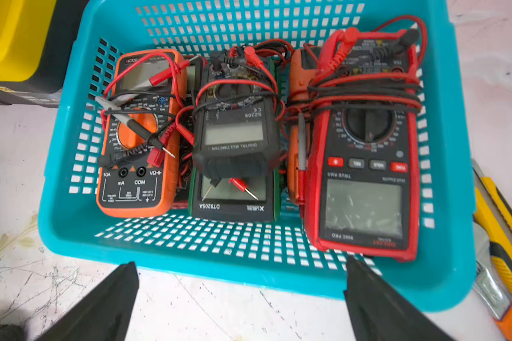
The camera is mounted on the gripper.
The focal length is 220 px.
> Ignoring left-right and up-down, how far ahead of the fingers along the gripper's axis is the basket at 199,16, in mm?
229 mm
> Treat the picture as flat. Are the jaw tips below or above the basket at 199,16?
below
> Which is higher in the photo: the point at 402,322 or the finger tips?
the finger tips
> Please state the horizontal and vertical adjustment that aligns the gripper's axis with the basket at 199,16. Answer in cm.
left 4.6 cm and up 10.1 cm
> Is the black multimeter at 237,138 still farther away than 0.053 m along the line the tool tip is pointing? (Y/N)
Y
